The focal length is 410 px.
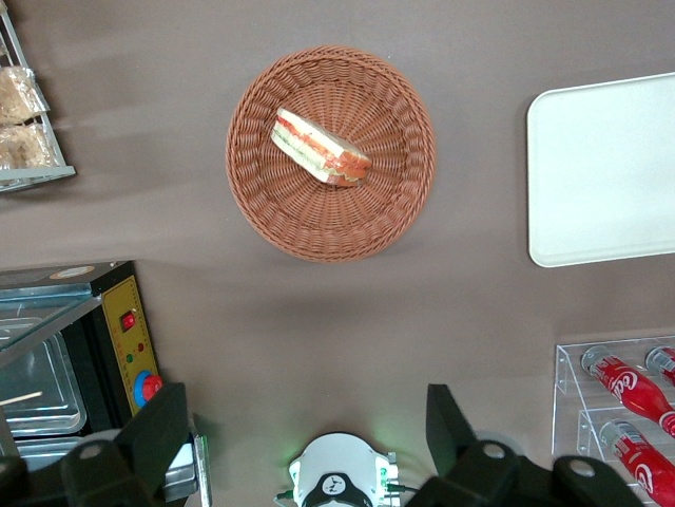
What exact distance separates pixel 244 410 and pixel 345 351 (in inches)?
8.82

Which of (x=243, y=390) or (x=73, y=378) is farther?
(x=243, y=390)

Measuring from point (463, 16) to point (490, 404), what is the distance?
62.8 centimetres

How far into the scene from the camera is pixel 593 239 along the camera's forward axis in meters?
0.64

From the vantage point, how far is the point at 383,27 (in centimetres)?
57.2

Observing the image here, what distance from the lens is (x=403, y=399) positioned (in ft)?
2.41

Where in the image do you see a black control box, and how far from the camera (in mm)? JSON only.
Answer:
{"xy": [127, 337], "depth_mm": 633}

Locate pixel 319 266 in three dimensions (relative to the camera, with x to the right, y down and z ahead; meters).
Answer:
(-0.035, 0.012, 0.671)

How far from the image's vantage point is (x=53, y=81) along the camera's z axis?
1.987ft

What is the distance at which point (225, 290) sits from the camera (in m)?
0.69

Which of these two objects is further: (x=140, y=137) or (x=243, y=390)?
(x=243, y=390)

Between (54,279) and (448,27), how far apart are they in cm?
67.6

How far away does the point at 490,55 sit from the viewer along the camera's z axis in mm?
577

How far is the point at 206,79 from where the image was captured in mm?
598

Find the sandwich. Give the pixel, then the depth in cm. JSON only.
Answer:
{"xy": [320, 152], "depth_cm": 50.7}

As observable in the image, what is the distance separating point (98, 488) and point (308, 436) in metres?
0.73

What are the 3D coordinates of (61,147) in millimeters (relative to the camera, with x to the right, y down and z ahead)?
(-433, -173, 631)

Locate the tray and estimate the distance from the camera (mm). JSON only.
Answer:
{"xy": [608, 169], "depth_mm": 612}

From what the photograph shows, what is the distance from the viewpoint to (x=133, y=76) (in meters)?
0.60

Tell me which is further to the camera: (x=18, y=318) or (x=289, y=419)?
(x=289, y=419)
